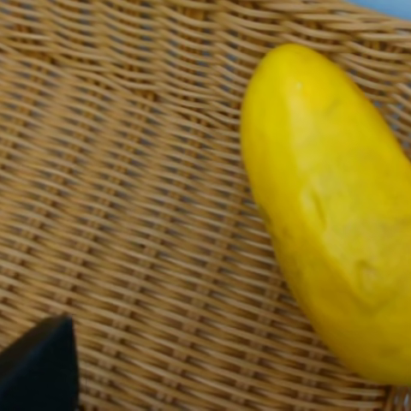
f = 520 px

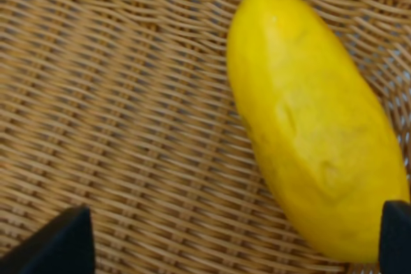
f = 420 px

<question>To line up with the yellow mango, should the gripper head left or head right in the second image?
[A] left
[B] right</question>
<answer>[B]</answer>
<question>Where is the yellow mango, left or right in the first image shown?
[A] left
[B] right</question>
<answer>[B]</answer>
